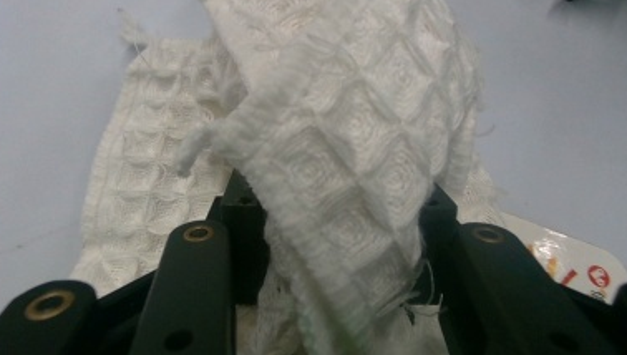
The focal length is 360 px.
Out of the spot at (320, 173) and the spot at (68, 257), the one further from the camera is the spot at (68, 257).
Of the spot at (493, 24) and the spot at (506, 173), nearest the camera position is the spot at (506, 173).
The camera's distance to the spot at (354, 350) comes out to seventy-five millimetres.
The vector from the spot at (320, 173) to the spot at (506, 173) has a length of ninety-nine millimetres.
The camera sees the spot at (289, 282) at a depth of seventy-eight millimetres.
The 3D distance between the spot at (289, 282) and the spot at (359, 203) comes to twenty-four millimetres.
